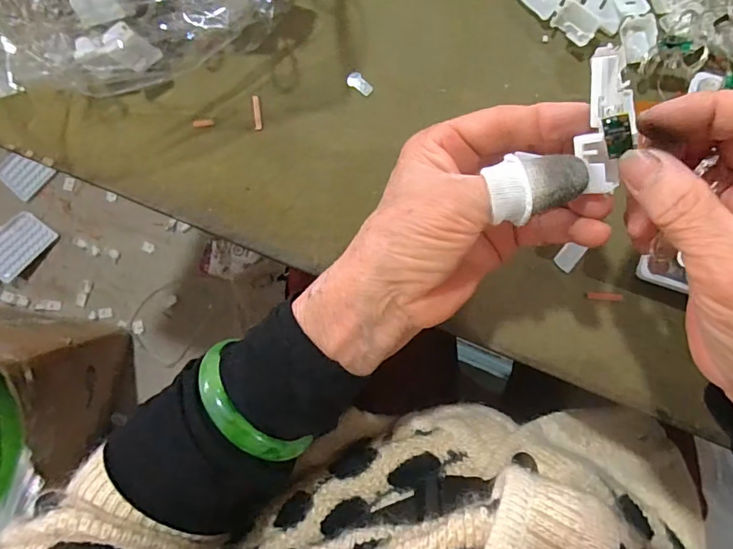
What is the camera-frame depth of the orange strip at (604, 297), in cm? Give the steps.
Edge pixels: (585, 295), (622, 297)
Physical size across the view ≈ 2.3 cm
Size in pixels = √((622 − 585)² + (297 − 295)²) = 37 px
Focal length ≈ 470 px
Distance from the camera = focal length × physical size / size in pixels = 470 × 2.3 / 37 = 29.2 cm
